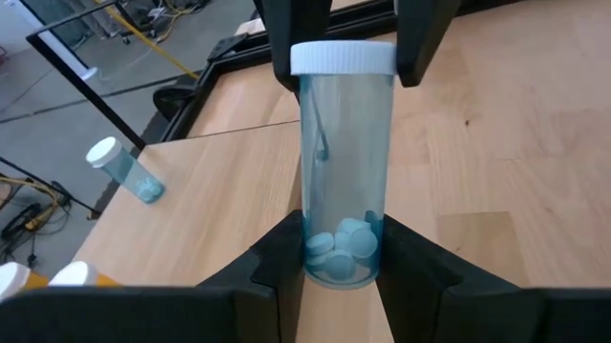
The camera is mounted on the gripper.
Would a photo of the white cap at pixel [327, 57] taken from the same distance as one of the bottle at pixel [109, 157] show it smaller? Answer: Yes.
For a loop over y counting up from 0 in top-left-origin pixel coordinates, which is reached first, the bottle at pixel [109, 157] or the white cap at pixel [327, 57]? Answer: The white cap.
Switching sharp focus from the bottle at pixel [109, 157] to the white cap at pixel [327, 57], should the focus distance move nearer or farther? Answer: Nearer.
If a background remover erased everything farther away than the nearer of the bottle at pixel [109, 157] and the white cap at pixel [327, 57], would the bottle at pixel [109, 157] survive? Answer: No.
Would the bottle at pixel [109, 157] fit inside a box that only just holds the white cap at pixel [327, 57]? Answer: No.
